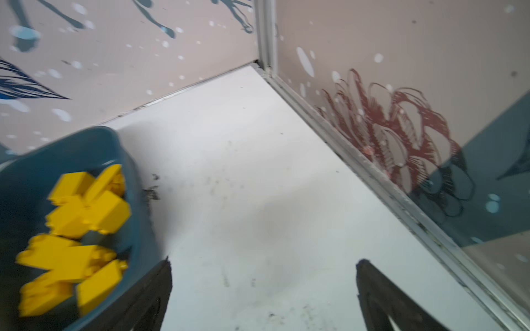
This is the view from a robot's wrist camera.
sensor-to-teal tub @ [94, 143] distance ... 0.286 m
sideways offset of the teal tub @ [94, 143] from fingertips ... left: 0.258 m
